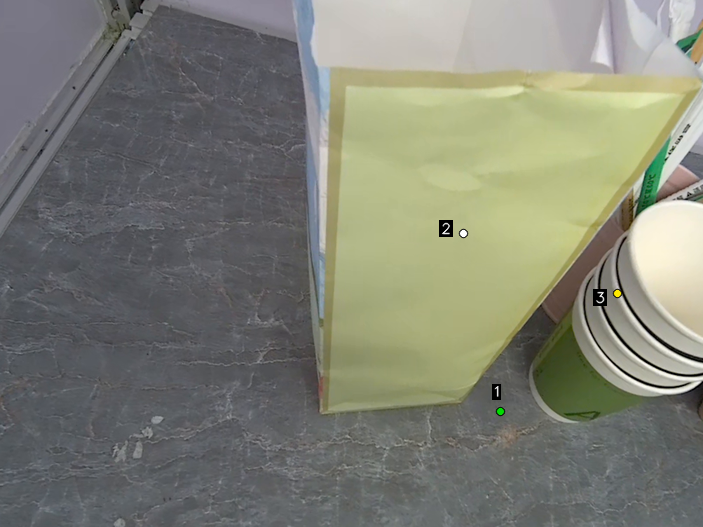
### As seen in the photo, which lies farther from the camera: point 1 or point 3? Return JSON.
{"value": "point 1"}

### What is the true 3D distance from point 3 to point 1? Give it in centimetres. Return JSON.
{"value_cm": 14.6}

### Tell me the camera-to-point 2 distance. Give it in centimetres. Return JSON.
{"value_cm": 17.9}

